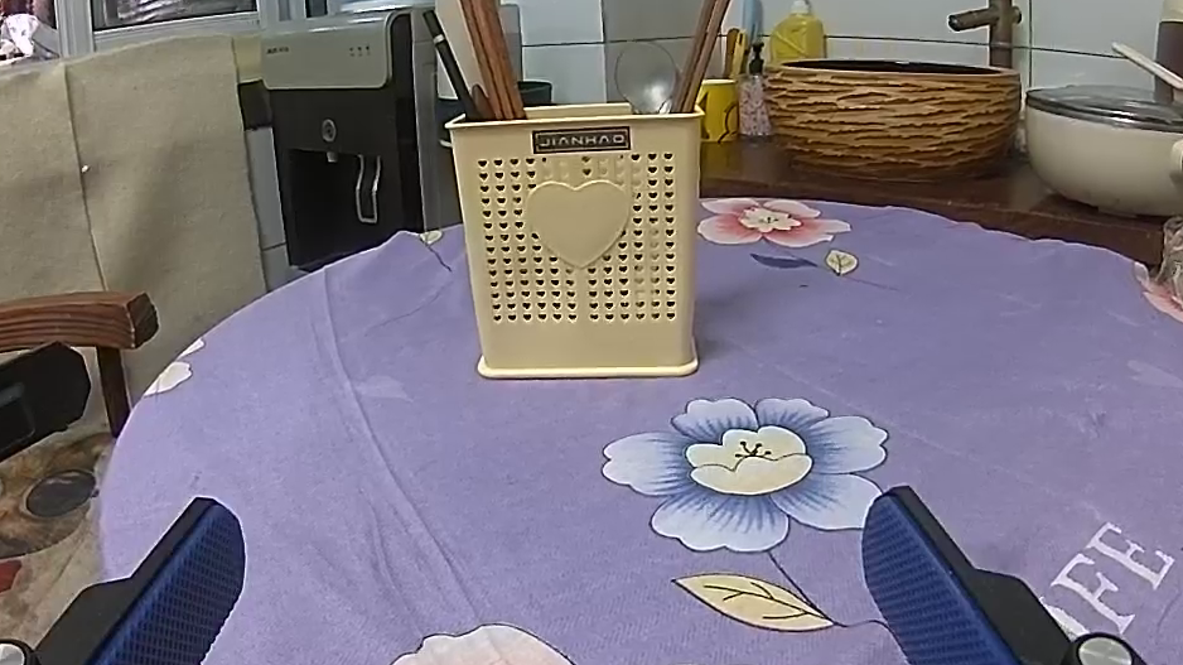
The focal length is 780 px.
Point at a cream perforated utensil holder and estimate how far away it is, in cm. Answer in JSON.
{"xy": [573, 198], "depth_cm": 42.6}
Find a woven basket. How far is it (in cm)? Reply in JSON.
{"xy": [888, 119], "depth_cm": 88.1}
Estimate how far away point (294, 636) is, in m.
0.26
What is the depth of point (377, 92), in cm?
103.2
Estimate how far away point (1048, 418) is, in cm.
34.4
